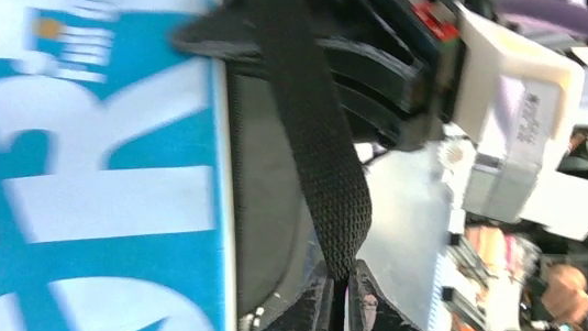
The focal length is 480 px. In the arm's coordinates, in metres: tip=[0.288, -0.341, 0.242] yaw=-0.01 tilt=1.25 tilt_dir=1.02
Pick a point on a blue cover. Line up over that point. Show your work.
Blue cover: at (53, 250)
Where the gripper would land: (153, 260)
Error right in the image ≈ -0.029 m
Error up in the image ≈ 0.005 m
Image right, in the arm's axes = (cos(yaw), sin(yaw)) = (cos(-0.01), sin(-0.01)) = (1.000, -0.010)
Image up, in the arm's axes = (-sin(yaw), cos(yaw)) = (0.010, 1.000)
Move = error right * image right + error up * image up = -0.029 * (1.000, -0.010) + 0.005 * (0.010, 1.000) = (-0.029, 0.005) m
Target = tip + move = (0.288, -0.341) + (-0.029, 0.005) = (0.259, -0.336) m
Distance to move = sqrt((-0.029)^2 + 0.005^2) = 0.029 m
Lined up before the move (within 0.02 m)? 0.029 >= 0.02, so no
